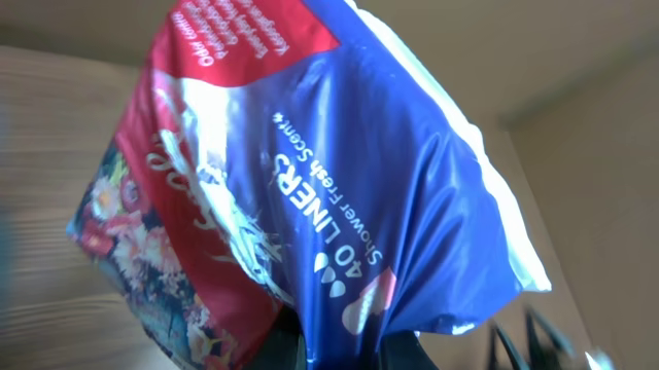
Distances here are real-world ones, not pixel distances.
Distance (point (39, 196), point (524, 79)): 98.0 cm
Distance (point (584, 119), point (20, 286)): 125.8 cm
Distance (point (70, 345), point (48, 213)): 17.5 cm
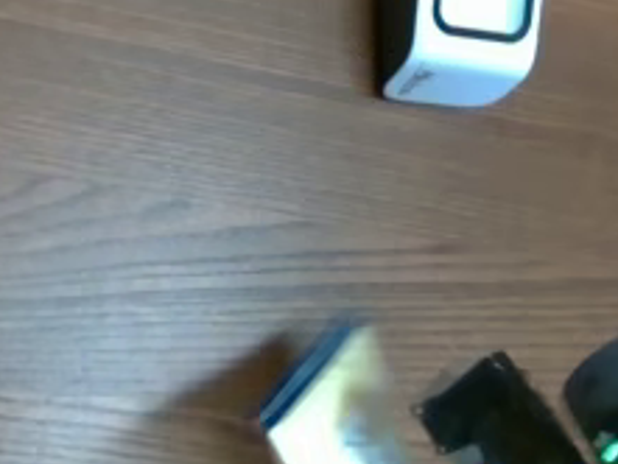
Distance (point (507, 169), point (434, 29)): 13.1 cm
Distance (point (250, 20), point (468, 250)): 20.9 cm
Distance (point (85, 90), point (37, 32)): 4.4 cm
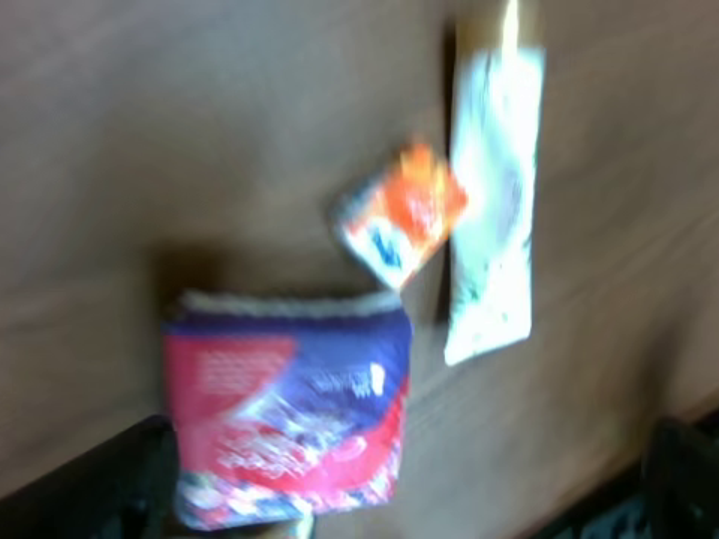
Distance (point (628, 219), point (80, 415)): 38.9 cm
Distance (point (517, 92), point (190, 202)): 18.6 cm
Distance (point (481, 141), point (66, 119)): 21.4 cm
